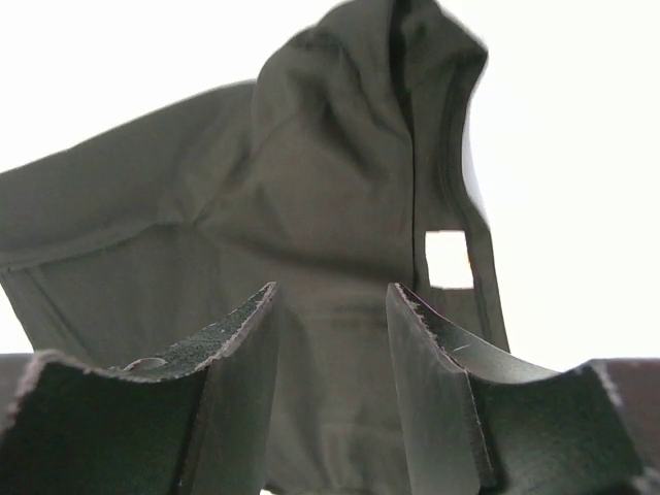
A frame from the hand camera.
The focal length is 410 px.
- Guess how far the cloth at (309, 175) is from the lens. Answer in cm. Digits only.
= 25.2
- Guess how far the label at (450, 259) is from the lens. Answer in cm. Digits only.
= 24.2
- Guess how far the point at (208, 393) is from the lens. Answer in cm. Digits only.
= 6.4
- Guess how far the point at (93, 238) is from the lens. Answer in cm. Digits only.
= 37.8
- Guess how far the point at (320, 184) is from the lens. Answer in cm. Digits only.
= 25.3
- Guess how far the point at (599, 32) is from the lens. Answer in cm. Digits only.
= 18.3
